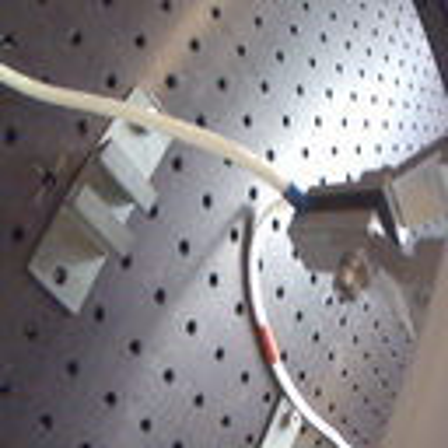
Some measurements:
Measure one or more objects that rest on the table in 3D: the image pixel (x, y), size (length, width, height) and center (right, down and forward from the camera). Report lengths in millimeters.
1. silver metal bracket: [89, 225], [82, 30, 28], [-54, -8, 162] mm

